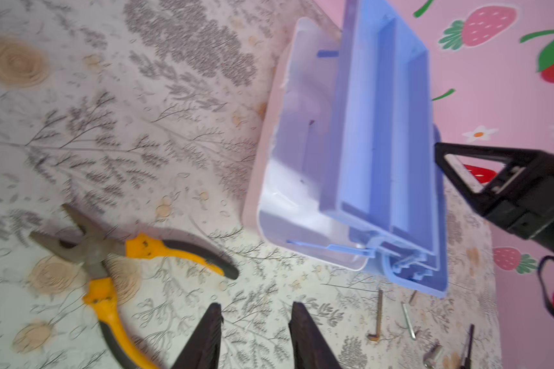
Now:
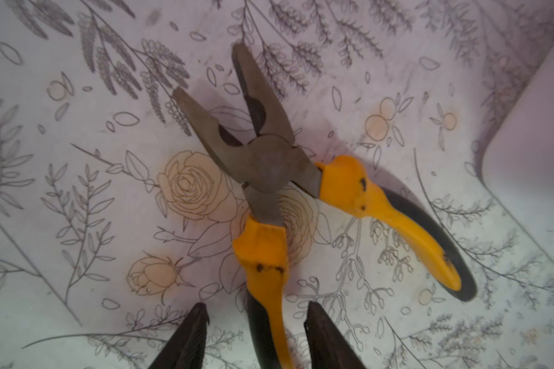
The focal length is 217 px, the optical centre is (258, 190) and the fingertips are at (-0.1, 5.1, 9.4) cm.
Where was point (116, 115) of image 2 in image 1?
out of view
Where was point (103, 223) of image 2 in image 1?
out of view
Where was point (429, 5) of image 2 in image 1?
[175, 152]
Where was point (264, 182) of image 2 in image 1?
[91, 260]
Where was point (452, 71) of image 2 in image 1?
[197, 175]
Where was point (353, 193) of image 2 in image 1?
[141, 249]
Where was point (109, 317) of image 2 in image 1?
out of view
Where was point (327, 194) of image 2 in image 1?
[130, 253]
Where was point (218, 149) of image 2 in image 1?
[61, 252]
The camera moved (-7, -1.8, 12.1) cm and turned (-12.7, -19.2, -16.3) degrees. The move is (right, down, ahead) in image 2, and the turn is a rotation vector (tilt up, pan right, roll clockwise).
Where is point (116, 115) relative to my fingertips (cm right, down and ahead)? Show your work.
Same point in image 1: out of view, so can't triangulate
Estimated depth ≈ 8.2 cm
Right of the camera = (x - centre x) * depth / focal length = (116 - 258) * 8.2 / 217 = -5.4 cm
Down from the camera = (y - centre y) * depth / focal length = (115 - 190) * 8.2 / 217 = -2.8 cm
Offset = (right, down, depth) - fingertips = (-5.4, -2.8, 8.2) - (-0.1, 5.1, 9.4) = (-5.3, -7.9, -1.2) cm
Would the fingertips close on that exact spot? no
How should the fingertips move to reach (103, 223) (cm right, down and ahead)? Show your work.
Same point in image 1: out of view, so can't triangulate
Estimated depth ≈ 8.6 cm
Right of the camera = (x - centre x) * depth / focal length = (103 - 258) * 8.6 / 217 = -6.1 cm
Down from the camera = (y - centre y) * depth / focal length = (223 - 190) * 8.6 / 217 = 1.3 cm
Offset = (right, down, depth) - fingertips = (-6.1, 1.3, 8.6) - (-0.1, 5.1, 9.4) = (-6.0, -3.8, -0.8) cm
Would the fingertips close on that exact spot? no
